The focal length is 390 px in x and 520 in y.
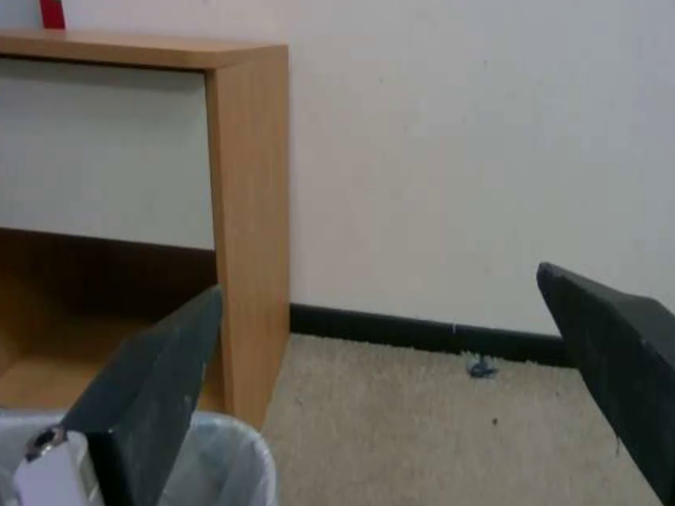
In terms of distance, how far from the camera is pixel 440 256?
0.786m

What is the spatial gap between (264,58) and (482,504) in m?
0.583

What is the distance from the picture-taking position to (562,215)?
0.731m

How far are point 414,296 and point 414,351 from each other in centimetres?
8.7

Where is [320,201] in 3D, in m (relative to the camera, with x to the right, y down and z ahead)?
(-0.033, -0.077, 0.779)

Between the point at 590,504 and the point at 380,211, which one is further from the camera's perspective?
the point at 380,211

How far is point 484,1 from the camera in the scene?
0.632 metres

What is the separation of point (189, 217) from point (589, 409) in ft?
2.395

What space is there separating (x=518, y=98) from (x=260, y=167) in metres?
0.460

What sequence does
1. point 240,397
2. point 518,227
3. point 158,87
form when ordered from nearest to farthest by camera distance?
point 158,87, point 240,397, point 518,227

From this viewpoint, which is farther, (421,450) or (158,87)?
(421,450)

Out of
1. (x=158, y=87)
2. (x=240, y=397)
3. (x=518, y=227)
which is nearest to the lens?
(x=158, y=87)

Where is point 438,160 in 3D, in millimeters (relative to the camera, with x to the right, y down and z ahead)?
(192, -132, 725)

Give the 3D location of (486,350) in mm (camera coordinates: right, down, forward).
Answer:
(314, 155, 810)

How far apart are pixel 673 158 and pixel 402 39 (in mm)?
520

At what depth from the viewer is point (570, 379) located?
2.494 ft

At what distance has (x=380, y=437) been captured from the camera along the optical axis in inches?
25.20

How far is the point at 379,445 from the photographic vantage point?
629mm

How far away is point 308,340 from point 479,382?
0.352 metres

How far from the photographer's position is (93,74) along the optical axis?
1.345ft

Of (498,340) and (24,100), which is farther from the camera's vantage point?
(498,340)

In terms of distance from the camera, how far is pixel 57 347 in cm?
67.7

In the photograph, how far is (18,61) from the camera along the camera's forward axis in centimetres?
41.4
